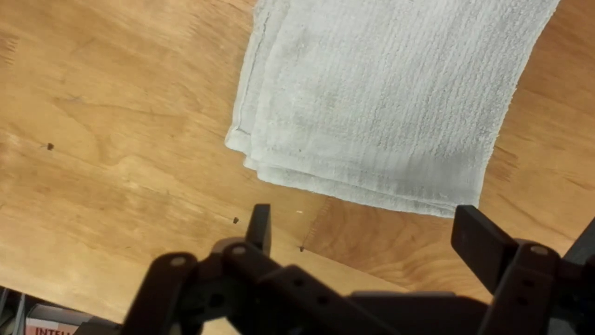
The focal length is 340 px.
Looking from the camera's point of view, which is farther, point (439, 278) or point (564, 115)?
point (439, 278)

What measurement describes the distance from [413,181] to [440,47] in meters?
0.105

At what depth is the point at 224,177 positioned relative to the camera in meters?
0.289

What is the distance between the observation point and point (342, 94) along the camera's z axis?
0.877ft

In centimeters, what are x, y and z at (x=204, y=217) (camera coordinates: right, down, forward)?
(-8.3, 4.2, 30.1)

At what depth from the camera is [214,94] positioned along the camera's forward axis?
267mm

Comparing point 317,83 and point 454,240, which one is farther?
point 317,83

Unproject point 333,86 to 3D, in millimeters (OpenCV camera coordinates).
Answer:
(27, -65, 265)

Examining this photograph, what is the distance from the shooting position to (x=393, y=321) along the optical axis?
3.37 inches

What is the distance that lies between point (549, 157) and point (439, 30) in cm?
14.8

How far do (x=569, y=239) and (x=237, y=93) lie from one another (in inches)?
13.00

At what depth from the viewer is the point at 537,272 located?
0.097m

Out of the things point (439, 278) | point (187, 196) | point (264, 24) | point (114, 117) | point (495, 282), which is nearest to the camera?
point (495, 282)

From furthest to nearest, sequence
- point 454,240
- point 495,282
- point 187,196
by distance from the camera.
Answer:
point 187,196 > point 454,240 > point 495,282

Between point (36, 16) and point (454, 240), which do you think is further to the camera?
point (36, 16)

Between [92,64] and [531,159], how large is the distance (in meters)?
0.363

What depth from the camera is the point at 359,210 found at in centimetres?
30.4

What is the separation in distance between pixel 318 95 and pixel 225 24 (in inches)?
3.35

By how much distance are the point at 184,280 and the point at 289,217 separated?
20.6 cm

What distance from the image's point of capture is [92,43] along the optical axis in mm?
253

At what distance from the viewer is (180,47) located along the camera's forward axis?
255 millimetres

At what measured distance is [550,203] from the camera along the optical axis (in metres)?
0.306

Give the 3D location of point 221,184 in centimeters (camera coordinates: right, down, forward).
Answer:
(-6.6, 1.3, 29.1)
